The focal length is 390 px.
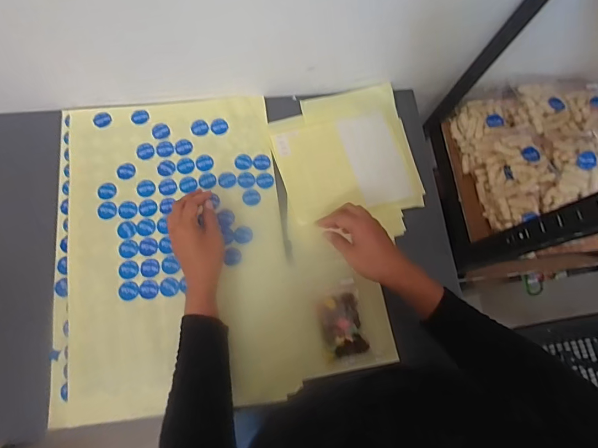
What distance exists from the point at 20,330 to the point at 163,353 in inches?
29.94

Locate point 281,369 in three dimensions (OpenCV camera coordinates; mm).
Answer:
(-26, 209, 556)

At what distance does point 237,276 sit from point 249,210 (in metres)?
0.105

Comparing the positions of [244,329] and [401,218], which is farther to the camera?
[401,218]

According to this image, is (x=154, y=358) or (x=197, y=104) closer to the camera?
(x=154, y=358)

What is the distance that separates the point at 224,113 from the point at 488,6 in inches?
16.65

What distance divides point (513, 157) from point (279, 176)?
37.3 centimetres

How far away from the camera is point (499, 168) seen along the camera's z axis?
650 millimetres

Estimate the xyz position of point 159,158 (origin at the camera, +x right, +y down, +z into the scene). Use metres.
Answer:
(-0.226, -0.105, 0.622)

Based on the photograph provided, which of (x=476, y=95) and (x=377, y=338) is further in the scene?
(x=476, y=95)

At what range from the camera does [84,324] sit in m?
0.539

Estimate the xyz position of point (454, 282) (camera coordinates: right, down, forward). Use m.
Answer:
(0.241, 0.092, 0.615)

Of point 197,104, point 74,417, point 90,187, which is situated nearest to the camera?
point 74,417

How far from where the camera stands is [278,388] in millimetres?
545

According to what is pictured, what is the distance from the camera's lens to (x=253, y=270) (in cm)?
59.1

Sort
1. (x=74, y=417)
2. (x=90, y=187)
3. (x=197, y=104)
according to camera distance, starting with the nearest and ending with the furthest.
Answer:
(x=74, y=417) < (x=90, y=187) < (x=197, y=104)

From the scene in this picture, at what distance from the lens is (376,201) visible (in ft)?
2.050

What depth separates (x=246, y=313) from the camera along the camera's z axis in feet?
1.883

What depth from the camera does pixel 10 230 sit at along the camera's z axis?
99.4 cm

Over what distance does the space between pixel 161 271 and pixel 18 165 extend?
728 millimetres

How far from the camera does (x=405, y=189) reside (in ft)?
2.110

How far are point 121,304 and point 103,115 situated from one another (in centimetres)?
31.2

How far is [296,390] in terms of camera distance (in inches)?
21.54
